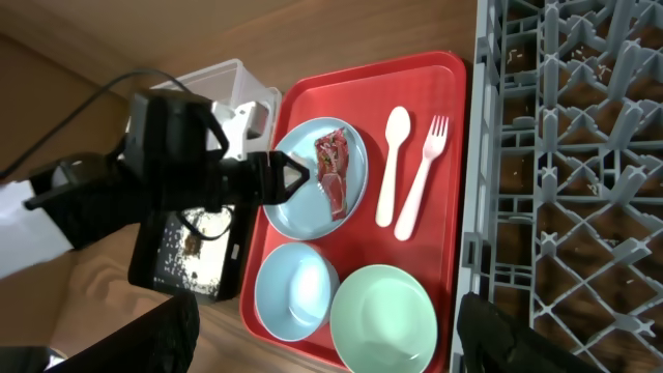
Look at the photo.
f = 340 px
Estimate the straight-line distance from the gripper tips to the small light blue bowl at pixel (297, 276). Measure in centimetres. 38.7
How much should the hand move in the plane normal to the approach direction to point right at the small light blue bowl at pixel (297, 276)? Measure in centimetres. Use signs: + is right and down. (-4.4, 23.8)
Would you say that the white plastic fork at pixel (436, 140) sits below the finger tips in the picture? No.
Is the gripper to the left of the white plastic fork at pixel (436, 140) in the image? Yes.
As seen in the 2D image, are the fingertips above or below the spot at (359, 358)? Above.
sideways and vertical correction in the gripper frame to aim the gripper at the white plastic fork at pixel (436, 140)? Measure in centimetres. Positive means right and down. (13.0, 4.8)
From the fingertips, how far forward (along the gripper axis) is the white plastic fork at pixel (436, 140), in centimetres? 32.4
